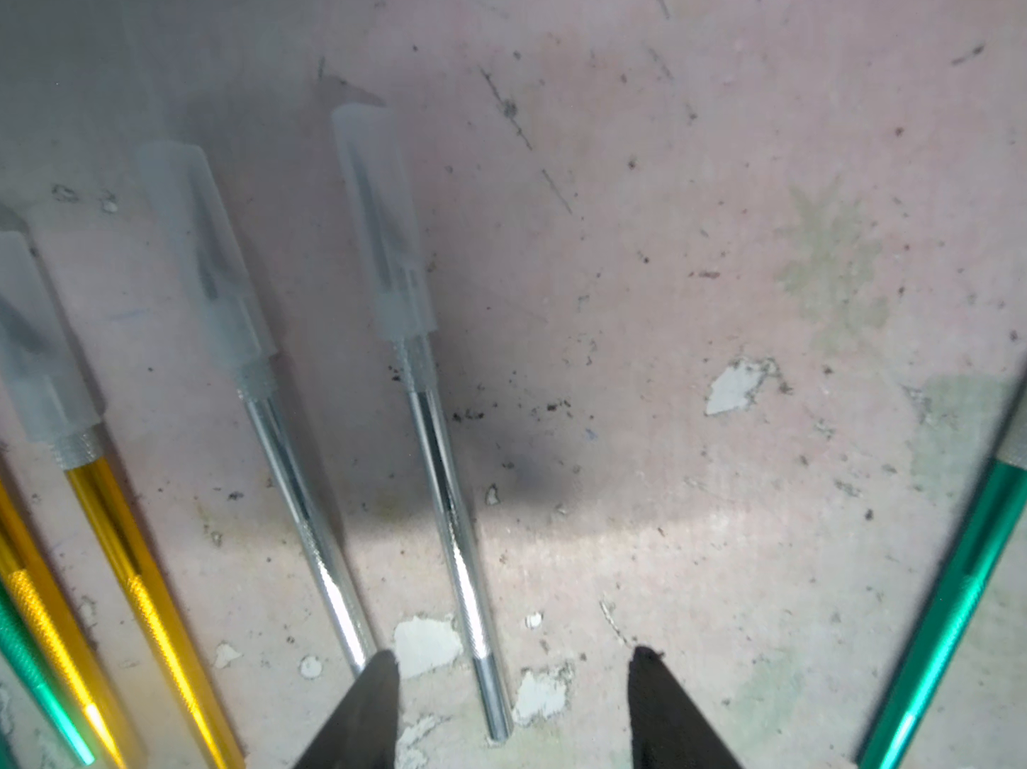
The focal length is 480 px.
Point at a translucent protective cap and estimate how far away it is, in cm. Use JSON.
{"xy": [364, 125], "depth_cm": 9.0}
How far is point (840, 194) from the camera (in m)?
0.095
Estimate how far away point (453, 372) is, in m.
0.104
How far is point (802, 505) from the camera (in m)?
0.115
